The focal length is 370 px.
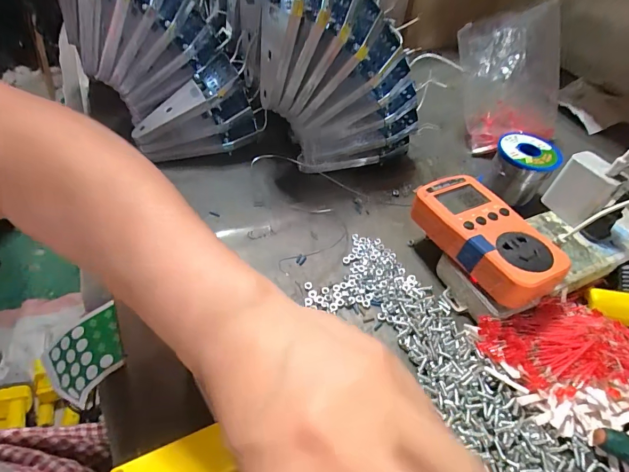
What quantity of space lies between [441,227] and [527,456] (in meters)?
0.174

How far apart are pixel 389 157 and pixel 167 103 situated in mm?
266

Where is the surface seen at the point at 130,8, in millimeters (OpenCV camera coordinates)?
(-193, -238, 389)

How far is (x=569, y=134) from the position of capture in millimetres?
548

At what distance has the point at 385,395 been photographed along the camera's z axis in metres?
0.118

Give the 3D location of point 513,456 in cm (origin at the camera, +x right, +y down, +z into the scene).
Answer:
(13.3, 14.7, 24.8)

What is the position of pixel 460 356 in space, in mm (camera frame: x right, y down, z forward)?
(114, 95, 290)

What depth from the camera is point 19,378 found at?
947 mm

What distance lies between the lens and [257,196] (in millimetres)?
401

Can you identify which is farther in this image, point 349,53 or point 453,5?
point 453,5

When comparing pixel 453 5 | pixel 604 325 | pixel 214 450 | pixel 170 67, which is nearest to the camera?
pixel 214 450

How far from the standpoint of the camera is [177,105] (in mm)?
413

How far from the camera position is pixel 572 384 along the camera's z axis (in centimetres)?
27.1

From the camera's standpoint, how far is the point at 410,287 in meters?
0.335

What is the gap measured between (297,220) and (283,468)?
11.57 inches

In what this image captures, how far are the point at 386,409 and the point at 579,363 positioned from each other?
242 mm

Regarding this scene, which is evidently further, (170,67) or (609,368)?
(170,67)

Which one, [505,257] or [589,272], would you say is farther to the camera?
[589,272]

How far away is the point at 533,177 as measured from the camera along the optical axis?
1.304 feet

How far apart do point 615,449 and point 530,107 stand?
41.3 centimetres

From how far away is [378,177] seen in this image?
0.435 m

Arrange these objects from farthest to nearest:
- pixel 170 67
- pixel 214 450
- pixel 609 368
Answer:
pixel 170 67 → pixel 609 368 → pixel 214 450
